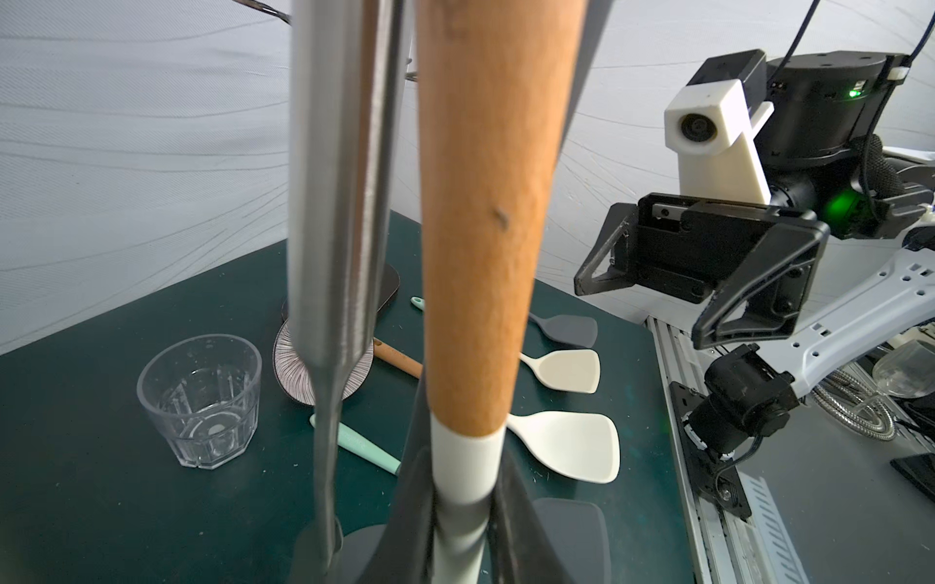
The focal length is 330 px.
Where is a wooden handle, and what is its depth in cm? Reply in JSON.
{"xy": [384, 351], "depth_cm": 44.4}
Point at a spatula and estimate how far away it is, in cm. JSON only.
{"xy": [572, 441], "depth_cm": 39.7}
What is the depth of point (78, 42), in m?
0.303
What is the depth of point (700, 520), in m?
0.394
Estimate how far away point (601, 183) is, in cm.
68.1
